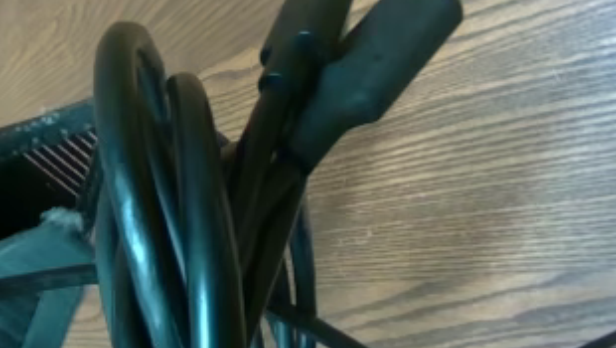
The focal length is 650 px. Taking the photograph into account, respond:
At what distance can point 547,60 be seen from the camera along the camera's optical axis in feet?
1.014

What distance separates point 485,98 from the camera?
0.329 meters

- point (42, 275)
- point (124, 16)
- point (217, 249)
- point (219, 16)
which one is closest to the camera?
point (217, 249)

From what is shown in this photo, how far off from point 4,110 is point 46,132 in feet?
1.785

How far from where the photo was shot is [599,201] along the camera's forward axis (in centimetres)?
30.1

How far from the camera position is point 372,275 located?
0.383 metres

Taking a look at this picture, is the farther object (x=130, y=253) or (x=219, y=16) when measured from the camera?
(x=219, y=16)

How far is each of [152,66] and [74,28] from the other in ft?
1.802

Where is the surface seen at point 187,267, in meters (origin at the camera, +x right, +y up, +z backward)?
(-0.014, -0.010, -0.071)

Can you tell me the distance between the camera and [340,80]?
0.342ft

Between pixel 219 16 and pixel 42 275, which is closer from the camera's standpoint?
pixel 42 275

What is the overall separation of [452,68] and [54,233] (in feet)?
0.786

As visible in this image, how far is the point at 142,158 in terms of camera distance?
7.7 cm

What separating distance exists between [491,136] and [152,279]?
0.280 metres

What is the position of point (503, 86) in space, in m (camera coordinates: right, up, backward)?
(0.091, 0.042, -0.323)

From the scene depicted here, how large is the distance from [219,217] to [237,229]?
12mm

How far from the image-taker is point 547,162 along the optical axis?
1.028 feet

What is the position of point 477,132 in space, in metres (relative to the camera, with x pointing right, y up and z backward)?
(0.082, 0.021, -0.333)

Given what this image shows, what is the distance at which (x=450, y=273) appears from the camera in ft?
1.153

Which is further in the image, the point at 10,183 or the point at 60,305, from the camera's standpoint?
the point at 10,183

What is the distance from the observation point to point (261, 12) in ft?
1.387

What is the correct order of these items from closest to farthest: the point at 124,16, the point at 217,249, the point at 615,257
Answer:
1. the point at 217,249
2. the point at 615,257
3. the point at 124,16
